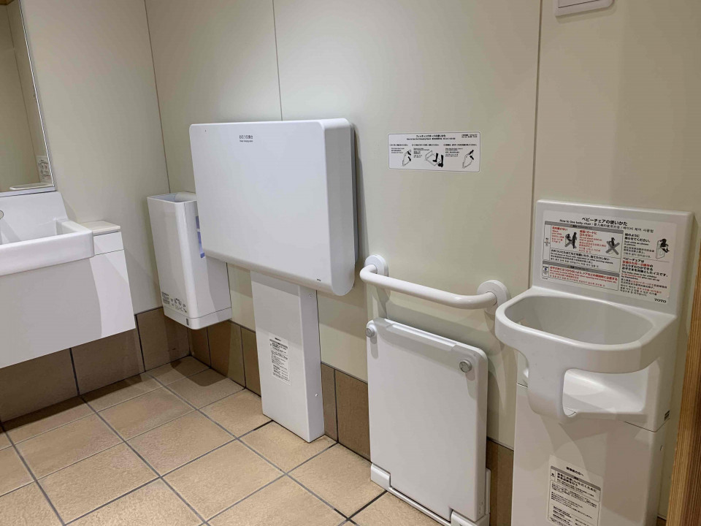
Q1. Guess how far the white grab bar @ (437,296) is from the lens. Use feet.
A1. 6.2

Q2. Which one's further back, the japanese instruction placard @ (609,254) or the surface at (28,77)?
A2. surface at (28,77)

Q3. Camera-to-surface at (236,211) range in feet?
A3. 8.0

